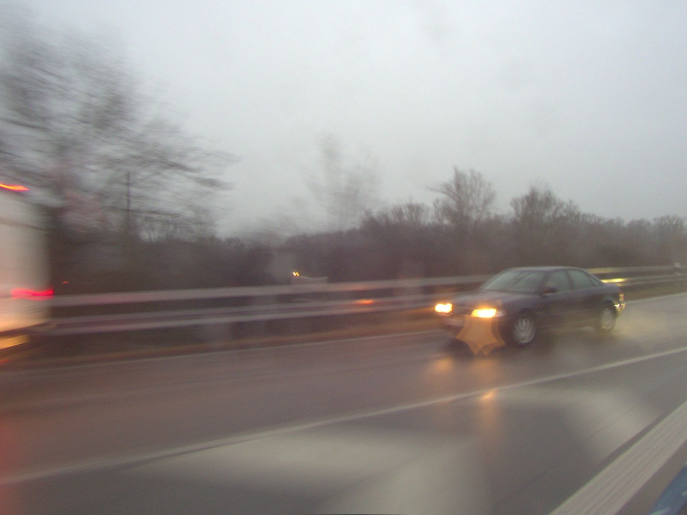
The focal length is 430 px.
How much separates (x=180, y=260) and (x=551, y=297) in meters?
9.93

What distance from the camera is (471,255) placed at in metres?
17.2

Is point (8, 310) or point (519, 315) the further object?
point (519, 315)

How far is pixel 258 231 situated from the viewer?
44.2 feet

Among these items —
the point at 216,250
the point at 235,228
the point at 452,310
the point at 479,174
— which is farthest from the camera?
the point at 479,174

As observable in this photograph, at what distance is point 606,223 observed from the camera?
6212 centimetres

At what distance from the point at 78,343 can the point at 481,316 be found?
34.6ft

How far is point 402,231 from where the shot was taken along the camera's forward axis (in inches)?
675

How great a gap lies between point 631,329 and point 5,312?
10.5m

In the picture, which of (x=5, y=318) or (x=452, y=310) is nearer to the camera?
(x=5, y=318)

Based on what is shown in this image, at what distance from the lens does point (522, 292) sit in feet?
25.9

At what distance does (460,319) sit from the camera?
310 inches

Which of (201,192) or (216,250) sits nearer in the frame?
(216,250)

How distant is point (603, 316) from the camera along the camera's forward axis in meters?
8.19

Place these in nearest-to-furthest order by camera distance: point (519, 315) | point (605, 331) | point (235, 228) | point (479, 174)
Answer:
point (519, 315), point (605, 331), point (235, 228), point (479, 174)

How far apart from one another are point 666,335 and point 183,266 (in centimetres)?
1203

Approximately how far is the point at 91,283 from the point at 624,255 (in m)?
27.7

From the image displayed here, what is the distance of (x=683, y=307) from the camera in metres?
12.1

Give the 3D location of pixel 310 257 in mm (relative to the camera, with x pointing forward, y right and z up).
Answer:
(14516, -1119, -10)

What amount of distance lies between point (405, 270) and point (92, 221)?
1241cm

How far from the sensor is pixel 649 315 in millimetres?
10722

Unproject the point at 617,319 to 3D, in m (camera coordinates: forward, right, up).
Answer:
(8.83, 5.79, -1.26)

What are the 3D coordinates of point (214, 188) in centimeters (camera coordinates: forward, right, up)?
(1589, -478, 246)
